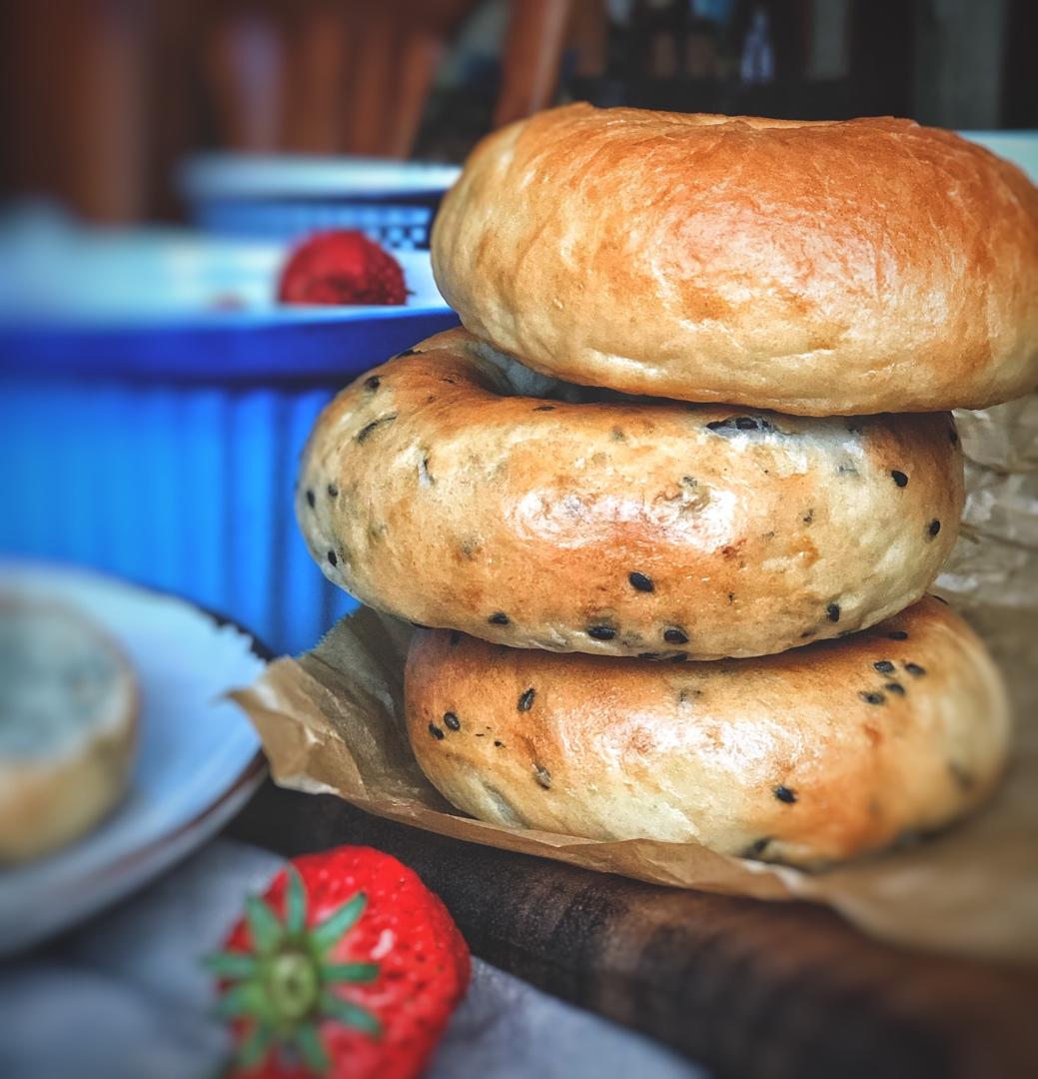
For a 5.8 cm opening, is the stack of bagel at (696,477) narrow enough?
no
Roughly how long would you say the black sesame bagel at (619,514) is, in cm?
roughly 10.5 cm
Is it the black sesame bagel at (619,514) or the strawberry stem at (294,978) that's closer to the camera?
the strawberry stem
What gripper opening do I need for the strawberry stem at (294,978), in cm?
roughly 2.7 cm
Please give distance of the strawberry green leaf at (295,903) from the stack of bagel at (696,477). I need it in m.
roughly 0.089 m
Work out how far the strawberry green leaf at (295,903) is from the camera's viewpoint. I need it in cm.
roughly 22.1 cm
